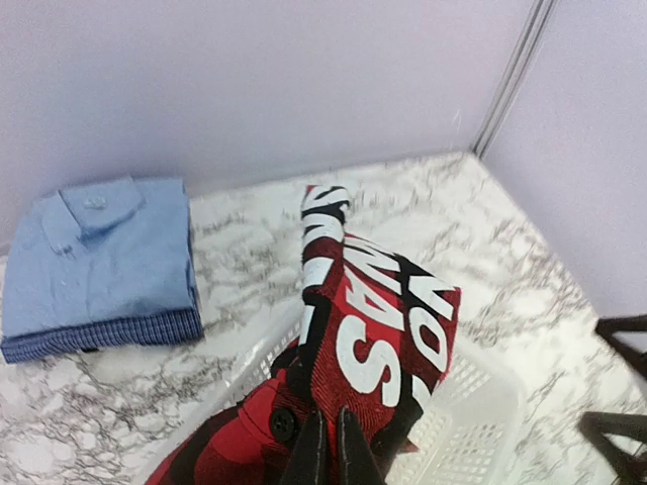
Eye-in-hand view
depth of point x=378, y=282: 5.4 in
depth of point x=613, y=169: 18.0 in
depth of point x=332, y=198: 5.9 in
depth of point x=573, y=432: 14.3 in
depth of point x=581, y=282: 21.3 in
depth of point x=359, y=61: 18.6 in
